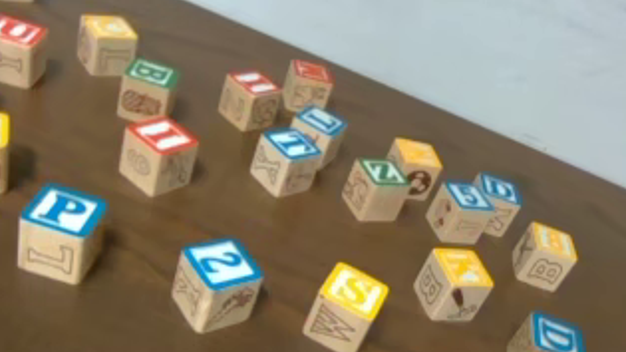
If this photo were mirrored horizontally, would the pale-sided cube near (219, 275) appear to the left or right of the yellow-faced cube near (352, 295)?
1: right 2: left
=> 1
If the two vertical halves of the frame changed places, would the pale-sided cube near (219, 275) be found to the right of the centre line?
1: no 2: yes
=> 2
